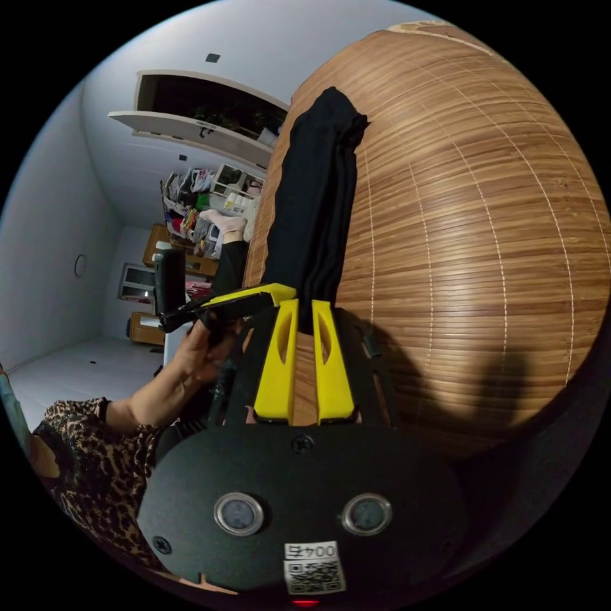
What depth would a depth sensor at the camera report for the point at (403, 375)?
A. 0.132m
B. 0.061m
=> A
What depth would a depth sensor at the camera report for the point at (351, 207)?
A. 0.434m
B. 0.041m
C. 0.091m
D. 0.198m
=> D
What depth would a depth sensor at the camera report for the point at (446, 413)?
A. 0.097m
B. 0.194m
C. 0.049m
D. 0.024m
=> A
